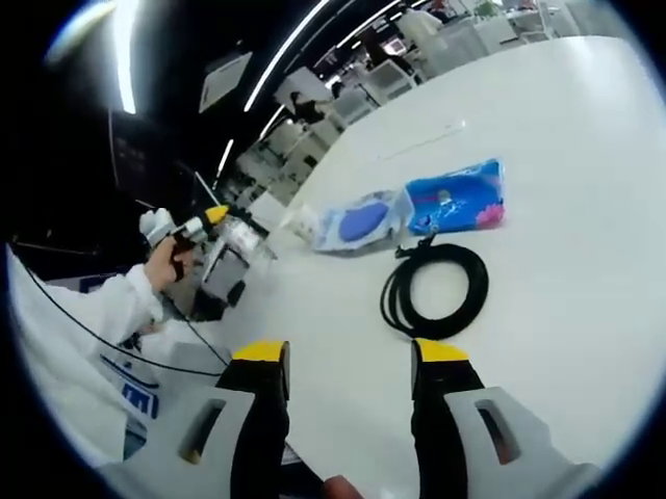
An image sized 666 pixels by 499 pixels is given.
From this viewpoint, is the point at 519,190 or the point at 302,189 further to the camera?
the point at 302,189

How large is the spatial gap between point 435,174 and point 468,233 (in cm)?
14.4

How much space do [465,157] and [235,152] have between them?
205.13 inches

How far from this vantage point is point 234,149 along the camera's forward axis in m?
4.25

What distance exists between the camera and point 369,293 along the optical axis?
0.27m

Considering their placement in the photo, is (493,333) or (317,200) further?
(317,200)

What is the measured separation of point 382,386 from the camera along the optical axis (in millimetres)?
177

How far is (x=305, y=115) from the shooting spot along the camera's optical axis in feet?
10.48

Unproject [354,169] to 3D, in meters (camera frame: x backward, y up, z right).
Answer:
(-0.593, 0.207, 0.027)

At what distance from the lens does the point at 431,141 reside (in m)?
0.39

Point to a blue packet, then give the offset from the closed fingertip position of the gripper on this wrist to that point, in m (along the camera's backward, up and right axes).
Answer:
(456, 198), offset (-0.115, 0.112, 0.126)

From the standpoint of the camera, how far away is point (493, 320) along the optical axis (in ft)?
0.47

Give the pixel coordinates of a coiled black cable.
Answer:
[437,290]

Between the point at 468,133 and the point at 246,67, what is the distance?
4.06 m

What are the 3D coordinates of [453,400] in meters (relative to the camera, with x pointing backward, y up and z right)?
(-0.052, -0.052, 0.036)

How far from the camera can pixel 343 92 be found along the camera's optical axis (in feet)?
8.27

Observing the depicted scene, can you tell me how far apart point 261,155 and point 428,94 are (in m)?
4.72

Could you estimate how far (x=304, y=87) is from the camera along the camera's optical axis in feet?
12.94

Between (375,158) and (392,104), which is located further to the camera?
(392,104)
